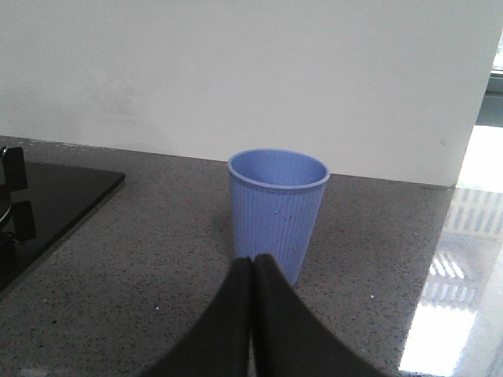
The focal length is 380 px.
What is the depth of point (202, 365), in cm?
6.3
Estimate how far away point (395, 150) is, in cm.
55.0
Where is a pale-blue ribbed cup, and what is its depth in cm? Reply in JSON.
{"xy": [266, 173], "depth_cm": 33.5}
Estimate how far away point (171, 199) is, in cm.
47.1
